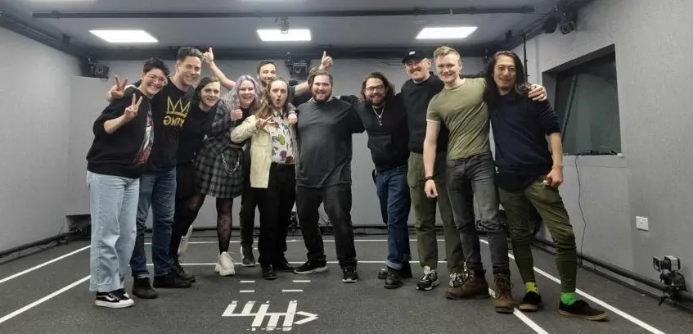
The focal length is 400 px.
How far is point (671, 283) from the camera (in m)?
2.438
